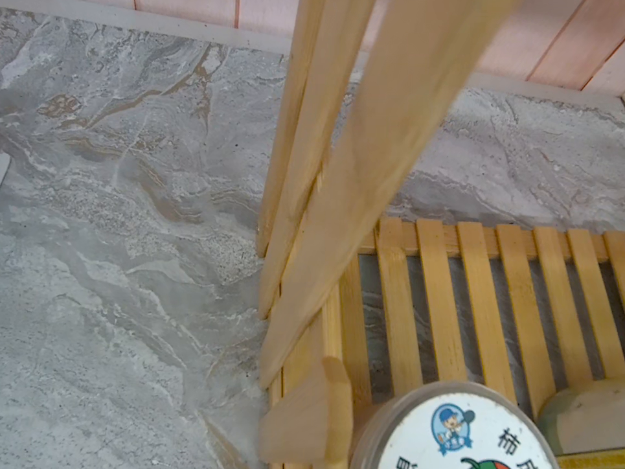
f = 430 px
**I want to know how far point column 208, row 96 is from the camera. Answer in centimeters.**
Approx. 31.7 cm.

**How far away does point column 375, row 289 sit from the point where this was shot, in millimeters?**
Approx. 274 mm.

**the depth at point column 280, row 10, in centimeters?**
Approx. 36.1 cm.

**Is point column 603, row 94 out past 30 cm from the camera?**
Yes.

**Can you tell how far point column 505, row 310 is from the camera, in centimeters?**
Approx. 28.3 cm.

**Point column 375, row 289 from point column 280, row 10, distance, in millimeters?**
Approx. 223 mm.

